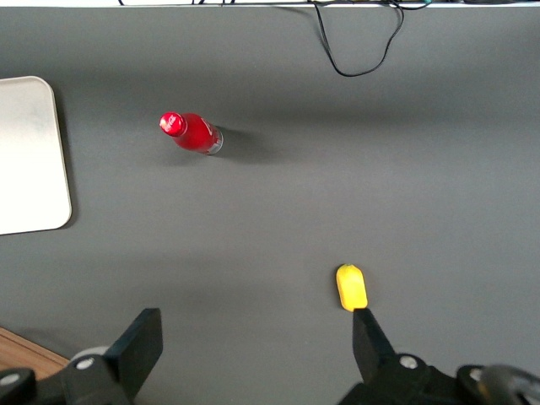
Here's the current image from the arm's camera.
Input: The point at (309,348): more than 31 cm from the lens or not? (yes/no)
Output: Yes
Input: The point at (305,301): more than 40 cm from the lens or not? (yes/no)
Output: Yes
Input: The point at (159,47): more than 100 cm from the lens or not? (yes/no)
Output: No
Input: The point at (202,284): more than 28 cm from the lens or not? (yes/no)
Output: Yes
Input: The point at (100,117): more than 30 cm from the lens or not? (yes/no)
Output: Yes
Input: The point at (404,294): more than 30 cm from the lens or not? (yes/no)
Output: Yes
